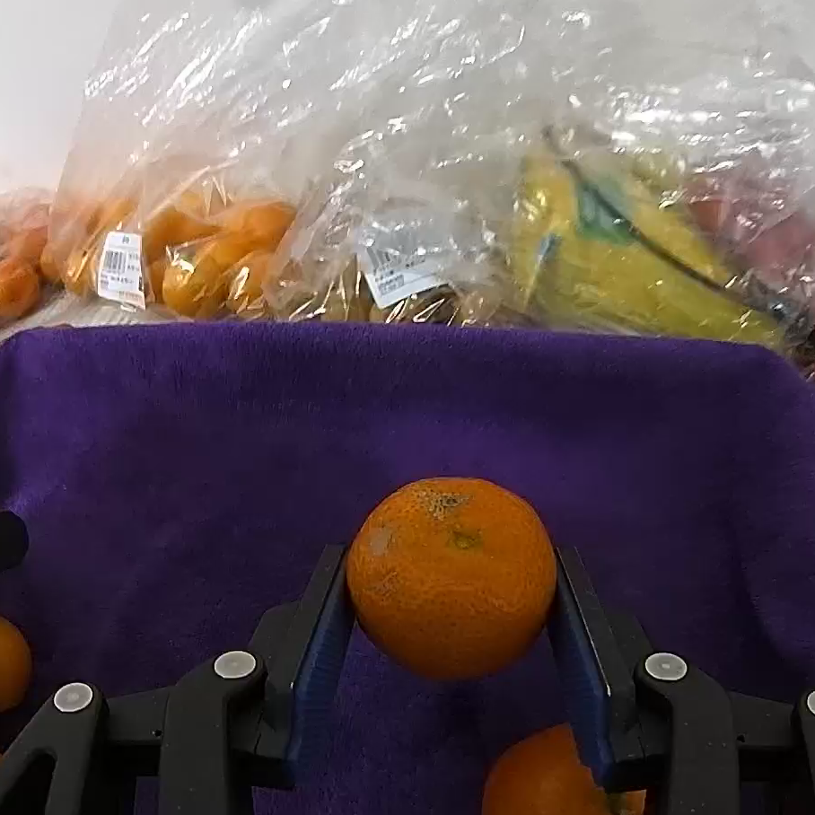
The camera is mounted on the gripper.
will need to grip the round orange at (x=451, y=561), how wide is it
Answer:
39 mm.
depth from camera for the round orange at (x=451, y=561)
Answer:
95 mm.
